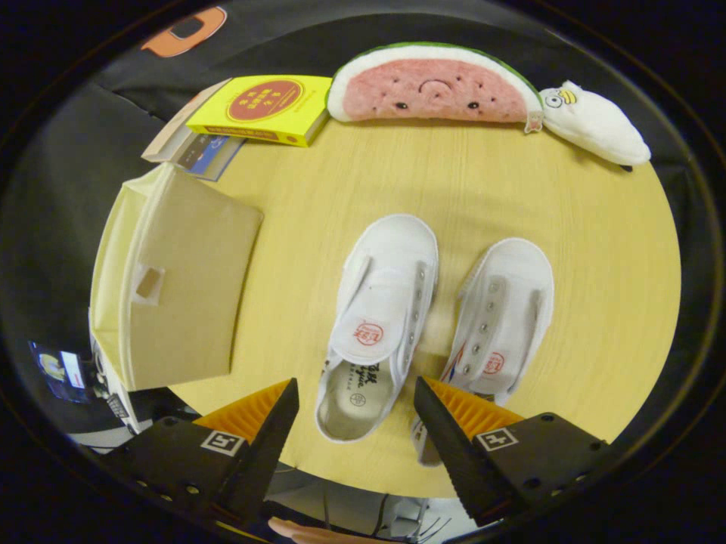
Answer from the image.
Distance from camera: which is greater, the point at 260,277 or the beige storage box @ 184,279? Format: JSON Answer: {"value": "point at 260,277"}
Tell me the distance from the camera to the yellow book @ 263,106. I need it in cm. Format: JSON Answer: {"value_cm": 28.0}
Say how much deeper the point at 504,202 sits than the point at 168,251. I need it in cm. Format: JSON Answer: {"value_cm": 5.3}
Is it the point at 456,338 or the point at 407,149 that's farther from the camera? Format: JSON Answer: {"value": "point at 407,149"}
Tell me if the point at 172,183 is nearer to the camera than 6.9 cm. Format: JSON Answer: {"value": false}
